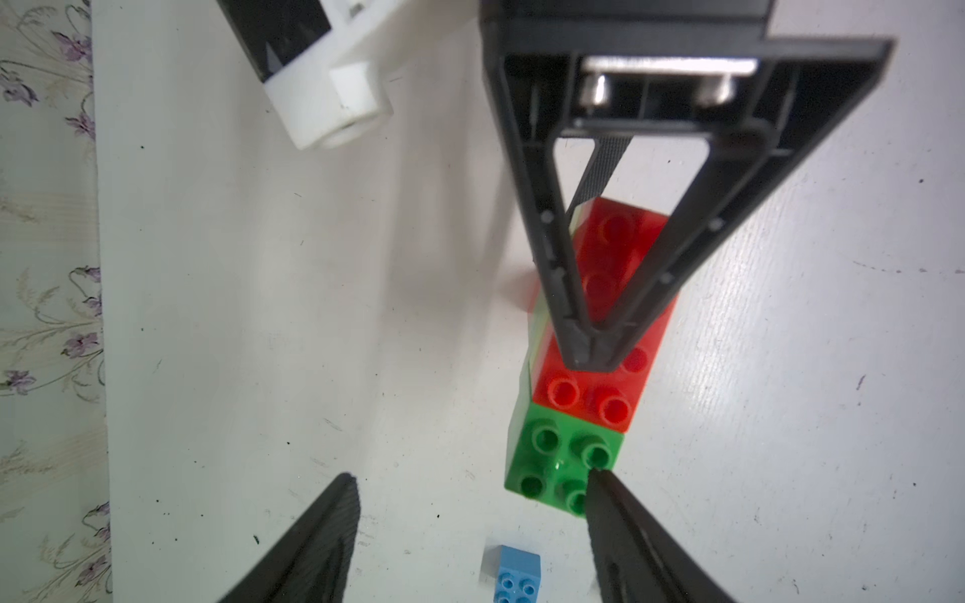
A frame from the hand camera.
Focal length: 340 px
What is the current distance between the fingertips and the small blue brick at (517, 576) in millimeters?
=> 218
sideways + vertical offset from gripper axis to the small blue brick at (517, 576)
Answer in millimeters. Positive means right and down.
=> [30, 202]
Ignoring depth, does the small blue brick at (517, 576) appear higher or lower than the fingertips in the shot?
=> lower
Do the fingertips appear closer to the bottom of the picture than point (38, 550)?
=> no
